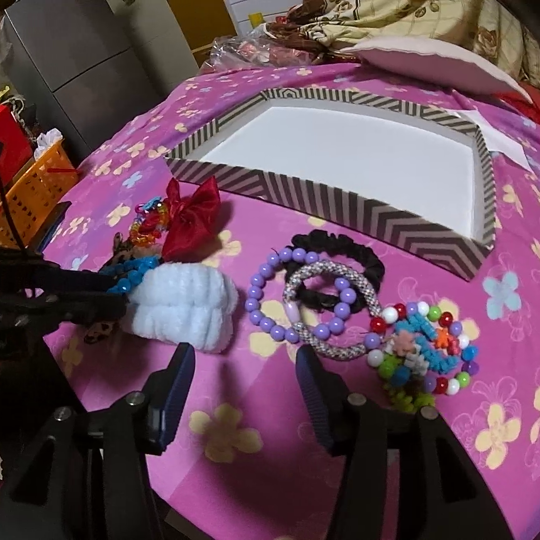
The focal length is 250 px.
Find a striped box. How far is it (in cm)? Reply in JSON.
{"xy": [435, 242], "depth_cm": 12.5}
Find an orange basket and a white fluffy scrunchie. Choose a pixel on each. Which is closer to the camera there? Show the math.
Orange basket: at (40, 188), depth ≈ 39.7 cm
White fluffy scrunchie: at (188, 302), depth ≈ 14.2 cm
Comparison: 14.2 < 39.7
Answer: white fluffy scrunchie
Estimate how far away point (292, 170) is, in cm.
23.4
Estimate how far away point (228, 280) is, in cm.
15.4
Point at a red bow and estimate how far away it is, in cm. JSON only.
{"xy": [192, 214], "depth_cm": 20.9}
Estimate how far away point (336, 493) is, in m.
0.093
